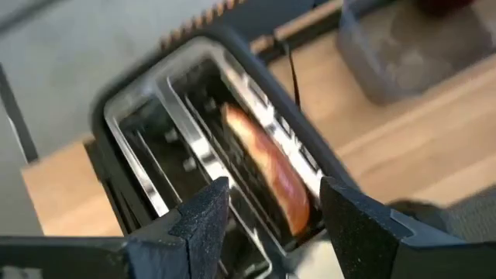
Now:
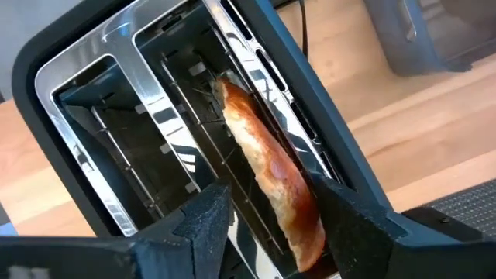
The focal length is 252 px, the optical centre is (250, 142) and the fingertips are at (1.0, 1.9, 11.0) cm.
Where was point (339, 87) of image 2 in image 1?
[329, 119]
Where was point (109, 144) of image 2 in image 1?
[152, 160]
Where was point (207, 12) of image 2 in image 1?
[215, 66]
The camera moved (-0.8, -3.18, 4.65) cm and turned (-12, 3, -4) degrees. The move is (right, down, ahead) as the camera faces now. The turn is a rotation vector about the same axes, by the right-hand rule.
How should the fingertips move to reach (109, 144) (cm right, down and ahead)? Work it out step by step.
In image 1: (152, 160)
Lens distortion: small
Corrected for the turn = (152, 160) rotated by (12, -3, 4) degrees = (136, 99)
Shift in y = 99 − 144 = -45 px
Pixels from centre = 99 − 142 = -43 px
Depth = (focal length × move down − pixels from centre × move ahead) ÷ shift = (252 × (-3.18) − (-43) × 4.65) ÷ (-45) = (-801.36 − (-199.95)) ÷ (-45) = -601.41 ÷ (-45) = 13.4 cm
Right of the camera = (x − centre x) × depth ÷ focal length = (109 − 250) × 13.4 ÷ 252 = -7.5 cm
Down from the camera = (y − centre y) × depth ÷ focal length = (144 − 142) × 13.4 ÷ 252 = 0.1 cm
From the fingertips = (right, down, depth) − fingertips = (-7.5, 0.1, 13.4) − (1.0, 1.9, 11.0) = (-8.5, -1.8, 2.4) cm
Between the fingers? no
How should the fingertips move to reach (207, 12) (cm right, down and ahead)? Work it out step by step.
In image 1: (215, 66)
Lens distortion: small, but the parallax is too slight for a reliable depth
Depth by eye ≈ 10.8 cm
Right of the camera = (x − centre x) × depth ÷ focal length = (207 − 250) × 10.8 ÷ 252 = -1.8 cm
Down from the camera = (y − centre y) × depth ÷ focal length = (12 − 142) × 10.8 ÷ 252 = -5.6 cm
From the fingertips = (right, down, depth) − fingertips = (-1.8, -5.6, 10.8) − (1.0, 1.9, 11.0) = (-2.8, -7.5, -0.2) cm
Between the fingers? no
